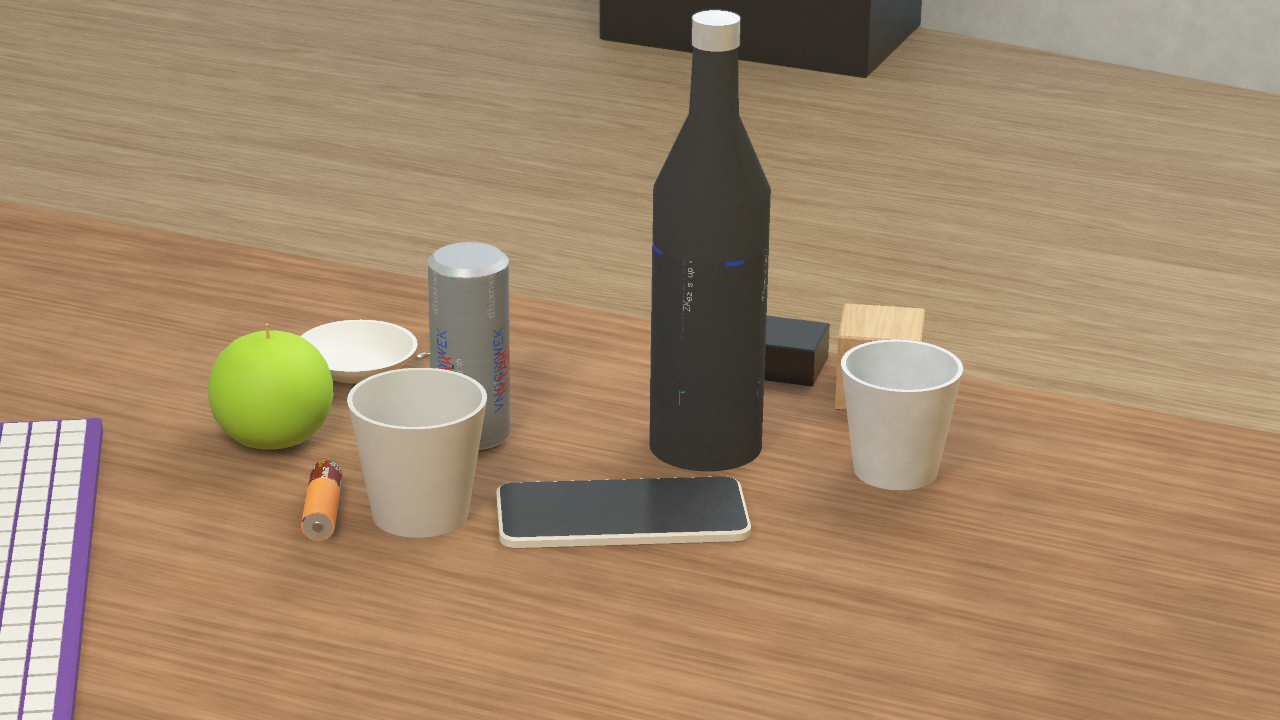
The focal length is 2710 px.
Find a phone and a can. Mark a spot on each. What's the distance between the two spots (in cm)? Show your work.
Phone: at (622, 512), depth ≈ 172.2 cm
Can: at (473, 326), depth ≈ 176.7 cm
Offset across the image ≈ 15.4 cm
Depth offset = 176.7 - 172.2 = 4.5 cm
Total distance = sqrt(offset across the image^2 + depth offset^2) = sqrt(15.4^2 + 4.5^2) = 16.0 cm
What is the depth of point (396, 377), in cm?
173.2
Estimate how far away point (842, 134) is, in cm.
441.3
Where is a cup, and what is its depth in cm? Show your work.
Location: (418, 460)
Edges: (417, 368), (417, 537)
Apparent span = 537 - 368 = 169 px
Actual span ≈ 11.1 cm
Distance = focal length * actual span / apparent span = 2710 * 11.1 / 169 = 178.0 cm
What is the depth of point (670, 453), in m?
1.795
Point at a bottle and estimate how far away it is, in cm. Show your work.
Location: (710, 271)
Edges: (652, 240), (768, 242)
Apparent span = sqrt((768 - 652)^2 + (242 - 240)^2) = 116 px
Actual span ≈ 7.5 cm
Distance = focal length * actual span / apparent span = 2710 * 7.5 / 116 = 175.2 cm
